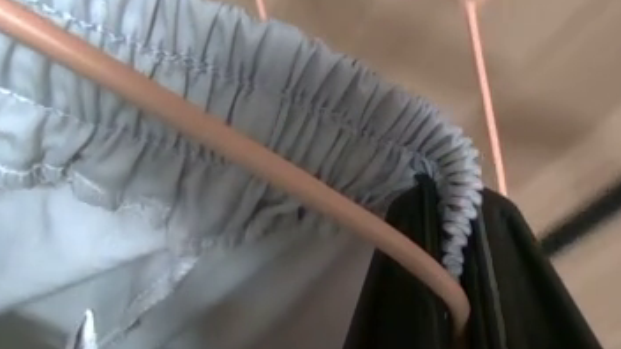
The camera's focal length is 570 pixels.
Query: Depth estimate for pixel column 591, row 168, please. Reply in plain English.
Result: The camera is separated from pixel column 591, row 168 by 27.8 inches.
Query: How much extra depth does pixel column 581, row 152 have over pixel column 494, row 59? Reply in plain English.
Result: Pixel column 581, row 152 is farther from the camera than pixel column 494, row 59 by 3.9 inches.
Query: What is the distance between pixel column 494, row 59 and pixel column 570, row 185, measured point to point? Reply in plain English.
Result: A string stretched from pixel column 494, row 59 to pixel column 570, row 185 would measure 10.0 inches.
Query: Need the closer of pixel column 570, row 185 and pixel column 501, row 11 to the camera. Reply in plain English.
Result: Of pixel column 570, row 185 and pixel column 501, row 11, the one in front from the camera's view is pixel column 501, row 11.
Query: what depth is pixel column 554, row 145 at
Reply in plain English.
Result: Pixel column 554, row 145 appears at a camera distance of 26.9 inches.
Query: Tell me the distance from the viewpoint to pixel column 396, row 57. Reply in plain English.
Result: The depth at pixel column 396, row 57 is 24.0 inches.
